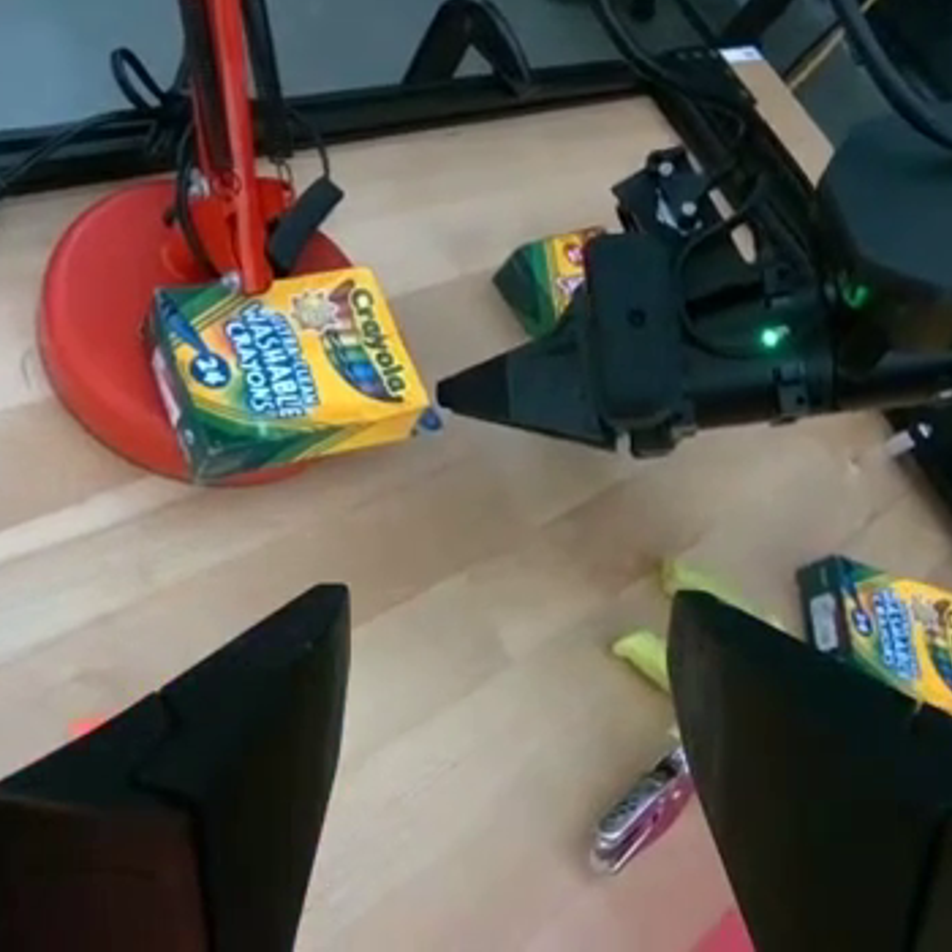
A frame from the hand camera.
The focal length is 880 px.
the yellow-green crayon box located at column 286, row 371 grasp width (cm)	10.2
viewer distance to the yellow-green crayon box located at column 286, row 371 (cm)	35.5
